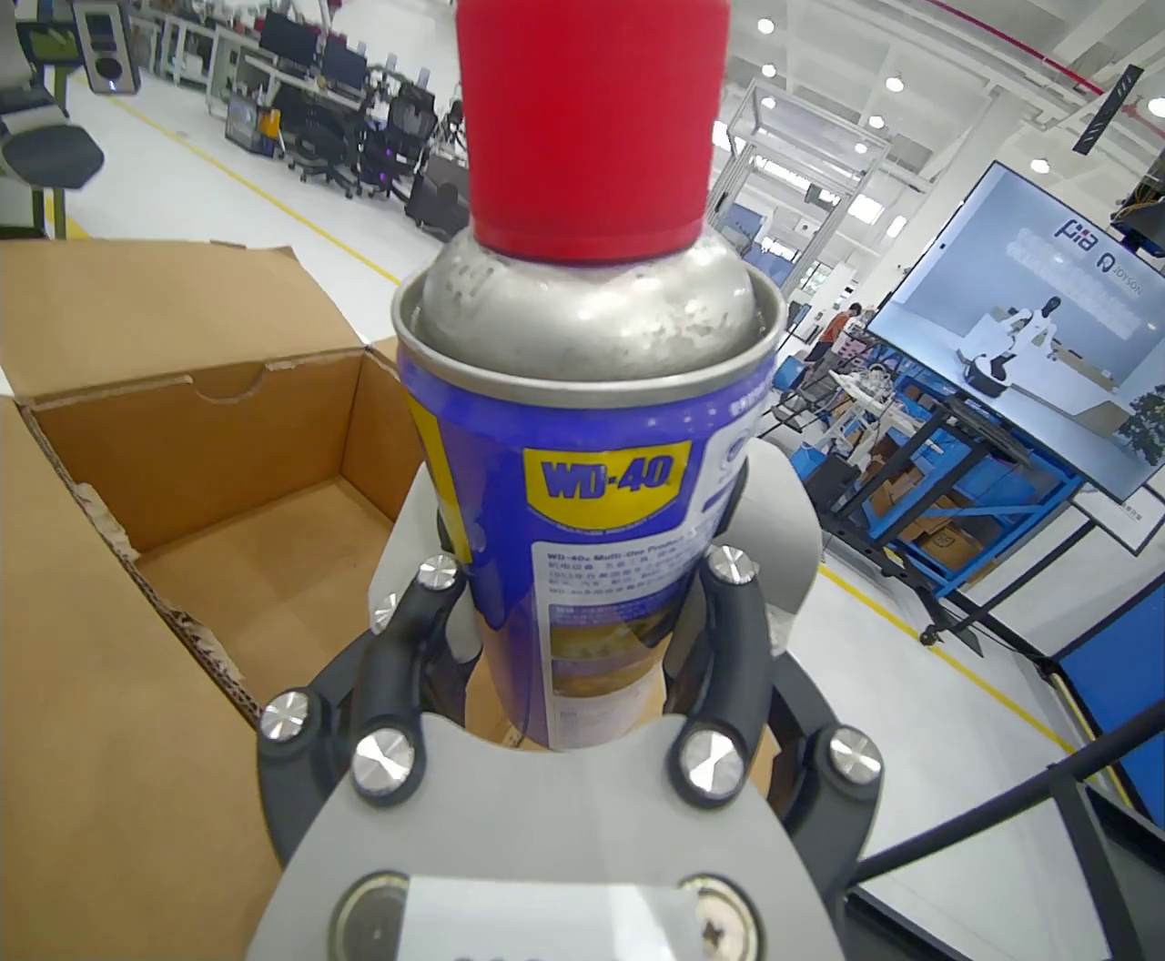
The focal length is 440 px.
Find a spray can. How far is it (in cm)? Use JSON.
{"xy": [584, 399], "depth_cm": 5.6}
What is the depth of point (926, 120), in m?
3.927
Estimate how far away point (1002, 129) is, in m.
3.038
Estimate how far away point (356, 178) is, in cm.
367.3
